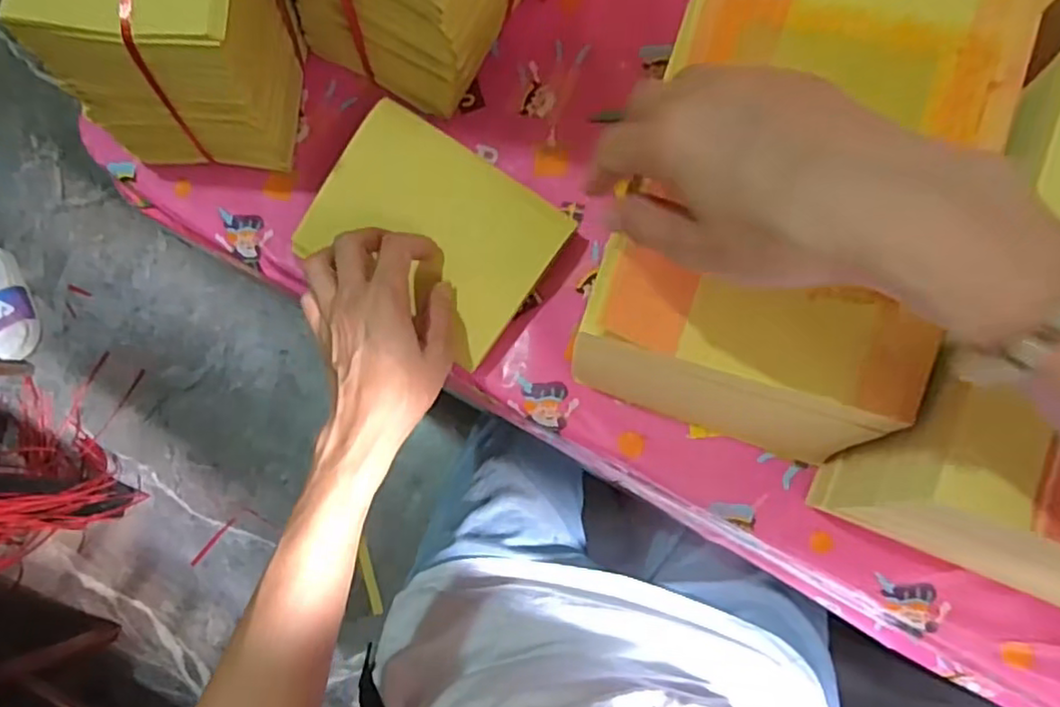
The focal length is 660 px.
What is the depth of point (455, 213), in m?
0.426
